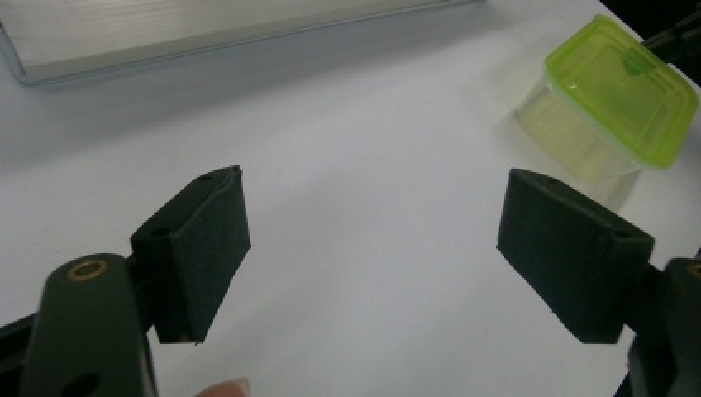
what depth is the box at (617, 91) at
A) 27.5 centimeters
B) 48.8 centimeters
A) 27.5 centimeters

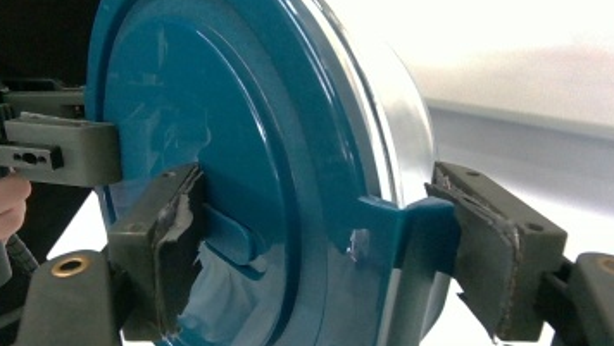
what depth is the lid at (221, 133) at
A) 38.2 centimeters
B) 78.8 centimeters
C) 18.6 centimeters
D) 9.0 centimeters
D) 9.0 centimeters

